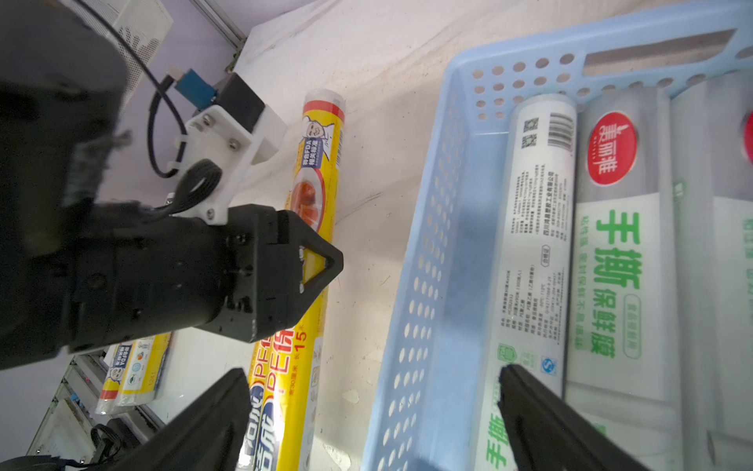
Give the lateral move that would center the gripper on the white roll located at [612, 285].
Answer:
Right: 140 millimeters
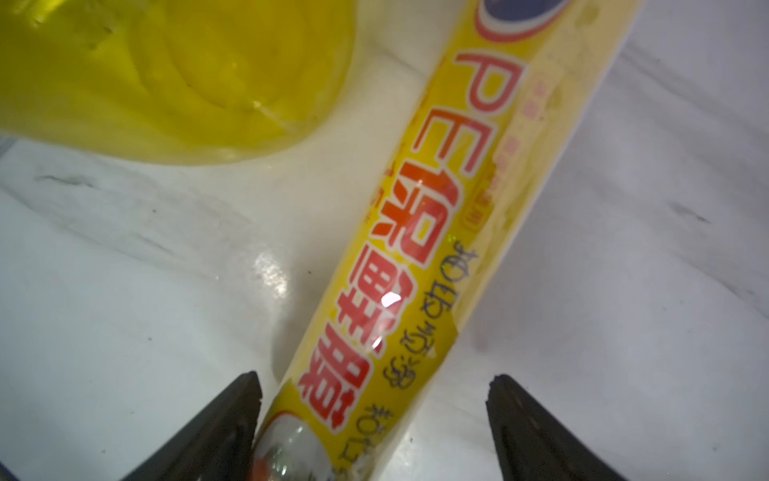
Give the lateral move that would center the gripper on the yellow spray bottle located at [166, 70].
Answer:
Left: 71 millimeters
